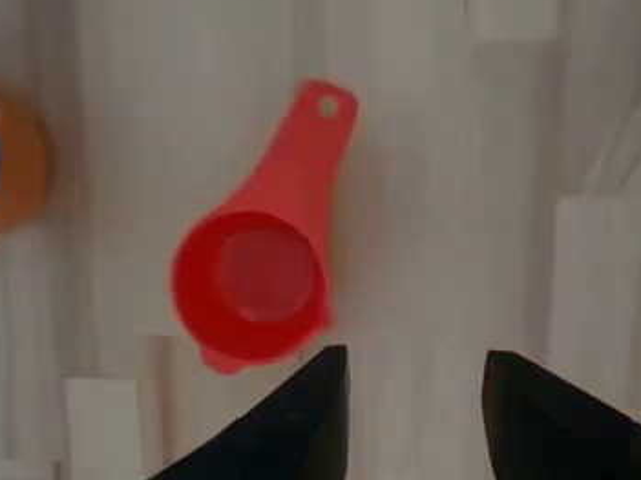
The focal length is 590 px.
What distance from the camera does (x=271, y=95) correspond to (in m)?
0.32

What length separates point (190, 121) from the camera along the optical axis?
1.050ft

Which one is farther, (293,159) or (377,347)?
(377,347)

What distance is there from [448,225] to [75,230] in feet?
0.66

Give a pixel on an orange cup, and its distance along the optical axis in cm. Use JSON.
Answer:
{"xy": [13, 165], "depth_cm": 29.2}

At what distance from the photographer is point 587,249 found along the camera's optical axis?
310 millimetres

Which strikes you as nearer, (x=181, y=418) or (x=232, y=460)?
(x=232, y=460)

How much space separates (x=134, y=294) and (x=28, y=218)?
6.7 centimetres

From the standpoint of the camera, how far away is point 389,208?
31.6 cm

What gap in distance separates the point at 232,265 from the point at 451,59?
0.16 meters

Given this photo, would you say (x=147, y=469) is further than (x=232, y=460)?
Yes

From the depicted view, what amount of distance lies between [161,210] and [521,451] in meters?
0.27

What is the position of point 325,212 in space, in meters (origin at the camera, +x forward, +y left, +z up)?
(0.280, -0.003, 0.013)

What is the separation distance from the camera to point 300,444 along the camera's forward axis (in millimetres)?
67

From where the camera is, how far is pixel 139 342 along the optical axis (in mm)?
336

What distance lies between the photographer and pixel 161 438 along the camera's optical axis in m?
0.34

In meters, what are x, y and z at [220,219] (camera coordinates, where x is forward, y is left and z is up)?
(0.284, 0.046, 0.009)

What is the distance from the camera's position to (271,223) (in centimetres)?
31.8
